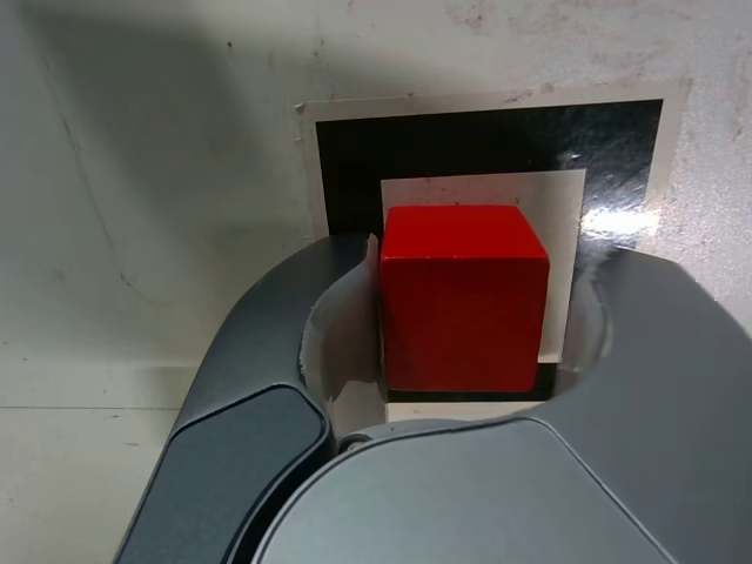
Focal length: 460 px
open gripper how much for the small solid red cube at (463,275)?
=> 3.8 centimeters
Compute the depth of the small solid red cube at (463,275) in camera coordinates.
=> 10.7 centimeters
